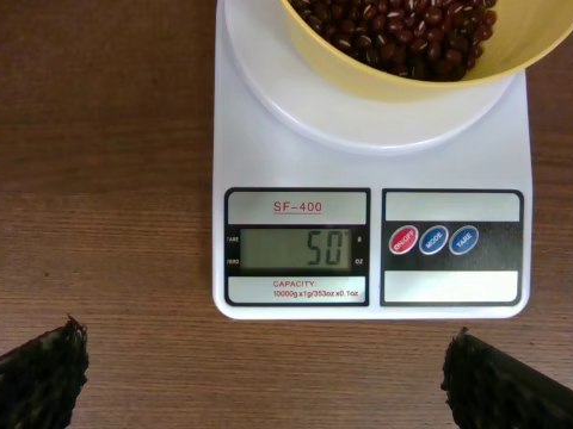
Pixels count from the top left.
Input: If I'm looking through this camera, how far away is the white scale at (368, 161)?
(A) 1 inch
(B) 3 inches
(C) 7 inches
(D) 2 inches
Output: C
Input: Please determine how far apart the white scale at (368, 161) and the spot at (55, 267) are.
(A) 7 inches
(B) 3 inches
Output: A
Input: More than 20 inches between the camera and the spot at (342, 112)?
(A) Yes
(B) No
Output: B
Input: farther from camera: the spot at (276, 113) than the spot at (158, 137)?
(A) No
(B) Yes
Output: A
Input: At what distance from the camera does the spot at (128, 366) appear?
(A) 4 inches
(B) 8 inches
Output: B
